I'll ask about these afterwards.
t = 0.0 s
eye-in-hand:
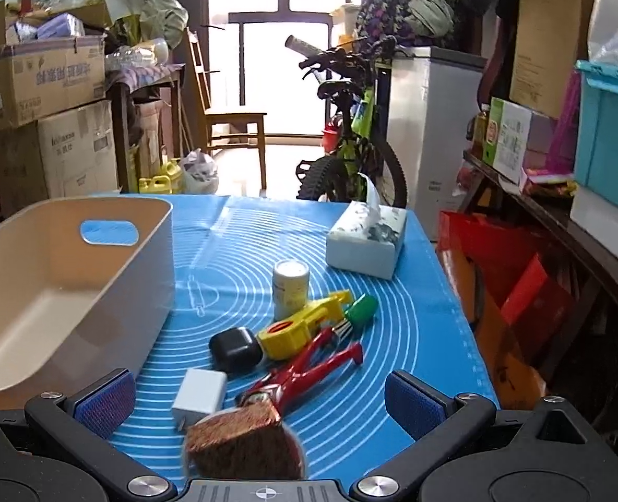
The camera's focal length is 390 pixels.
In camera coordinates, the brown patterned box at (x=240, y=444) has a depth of 8 in.
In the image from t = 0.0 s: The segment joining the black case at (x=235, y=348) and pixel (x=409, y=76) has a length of 63 in.
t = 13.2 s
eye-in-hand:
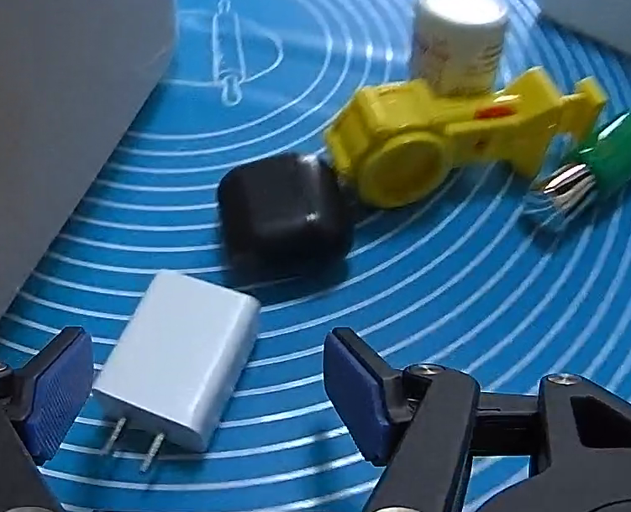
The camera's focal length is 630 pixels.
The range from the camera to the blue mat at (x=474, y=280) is 9 in.
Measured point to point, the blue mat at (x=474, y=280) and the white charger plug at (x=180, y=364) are 4 in apart.
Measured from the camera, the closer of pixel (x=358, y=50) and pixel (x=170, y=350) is pixel (x=170, y=350).
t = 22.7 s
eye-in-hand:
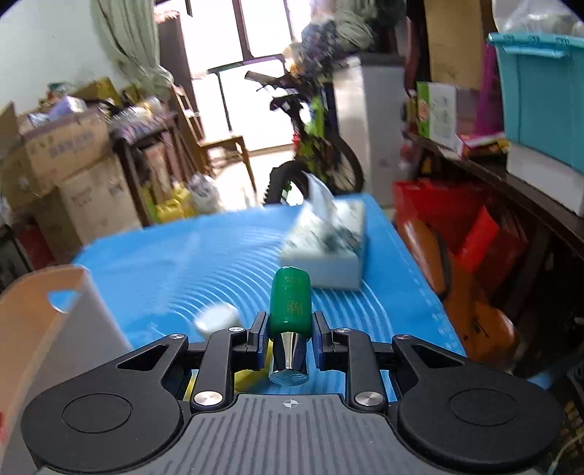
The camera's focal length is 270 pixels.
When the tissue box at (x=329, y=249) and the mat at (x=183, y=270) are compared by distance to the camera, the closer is the tissue box.
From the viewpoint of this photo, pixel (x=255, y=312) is 12 in away.
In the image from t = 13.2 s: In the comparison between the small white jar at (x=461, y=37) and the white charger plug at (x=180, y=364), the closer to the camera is the white charger plug.
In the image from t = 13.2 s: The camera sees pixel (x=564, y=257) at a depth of 9 in.
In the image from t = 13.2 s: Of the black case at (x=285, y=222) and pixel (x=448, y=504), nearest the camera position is pixel (x=448, y=504).
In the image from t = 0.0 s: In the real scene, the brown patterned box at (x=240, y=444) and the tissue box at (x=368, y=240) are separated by 13 in, point to point.
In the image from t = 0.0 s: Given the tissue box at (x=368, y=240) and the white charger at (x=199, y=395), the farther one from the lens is the tissue box.
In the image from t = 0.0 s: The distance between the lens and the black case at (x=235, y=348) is 13 in.
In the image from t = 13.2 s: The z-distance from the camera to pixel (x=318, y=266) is 8 in.
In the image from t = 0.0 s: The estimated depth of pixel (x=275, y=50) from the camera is 113 in.
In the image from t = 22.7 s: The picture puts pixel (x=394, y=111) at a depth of 43 in.
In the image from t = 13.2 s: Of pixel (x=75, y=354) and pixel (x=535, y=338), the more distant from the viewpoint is pixel (x=535, y=338).
